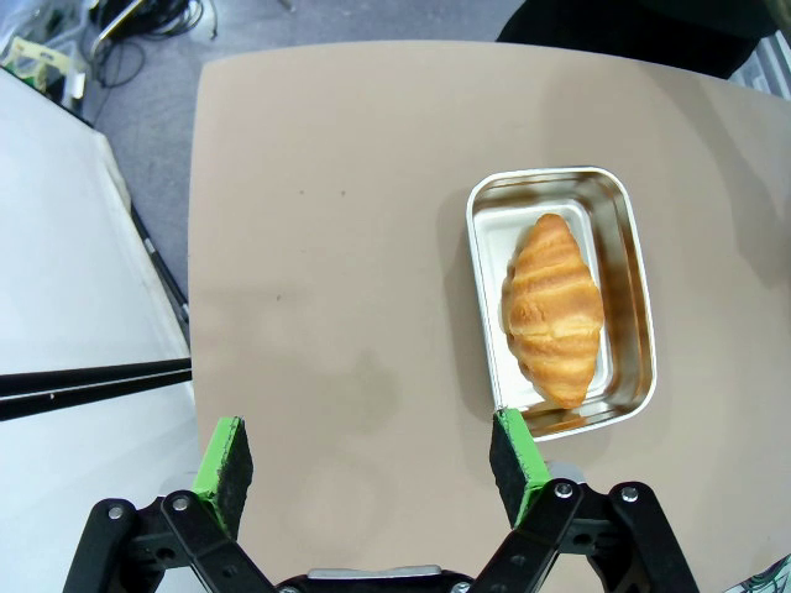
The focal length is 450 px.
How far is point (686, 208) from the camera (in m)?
0.348
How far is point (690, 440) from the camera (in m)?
0.341
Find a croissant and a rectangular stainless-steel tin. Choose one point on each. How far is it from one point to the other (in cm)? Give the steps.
Croissant: pixel (556, 309), depth ≈ 29.2 cm
Rectangular stainless-steel tin: pixel (507, 203), depth ≈ 33.8 cm
Offset across the image ≈ 8.6 cm
Depth offset = 33.8 - 29.2 = 4.6 cm
Straight-line distance = sqrt(offset across the image^2 + depth offset^2) = sqrt(8.6^2 + 4.6^2) = 9.8 cm
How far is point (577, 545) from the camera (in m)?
0.090
